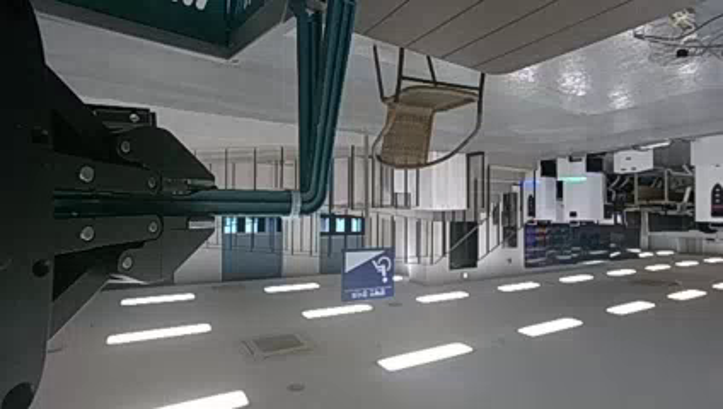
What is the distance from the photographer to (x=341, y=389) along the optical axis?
3.574m

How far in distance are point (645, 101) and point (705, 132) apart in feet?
5.363

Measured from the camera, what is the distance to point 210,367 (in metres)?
4.074

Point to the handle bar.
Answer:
(256, 201)

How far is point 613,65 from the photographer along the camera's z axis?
254.7 cm

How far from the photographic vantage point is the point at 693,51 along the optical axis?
229.7 cm

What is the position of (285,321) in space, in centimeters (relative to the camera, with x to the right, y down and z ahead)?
(-117.3, 169.0, 553.8)

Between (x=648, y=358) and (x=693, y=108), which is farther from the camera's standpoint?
(x=648, y=358)

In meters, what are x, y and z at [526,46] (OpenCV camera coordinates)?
(0.280, -0.281, 0.636)

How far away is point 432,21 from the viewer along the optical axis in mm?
568

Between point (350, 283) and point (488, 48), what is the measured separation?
142.51 inches

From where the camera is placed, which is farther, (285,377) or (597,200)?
(597,200)

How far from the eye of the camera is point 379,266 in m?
4.255

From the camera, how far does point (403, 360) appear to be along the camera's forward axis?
416.3 centimetres

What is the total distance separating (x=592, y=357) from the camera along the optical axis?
4180 mm

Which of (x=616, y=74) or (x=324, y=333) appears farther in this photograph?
(x=324, y=333)

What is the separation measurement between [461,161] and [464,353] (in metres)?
2.875

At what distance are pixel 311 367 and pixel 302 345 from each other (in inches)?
23.39
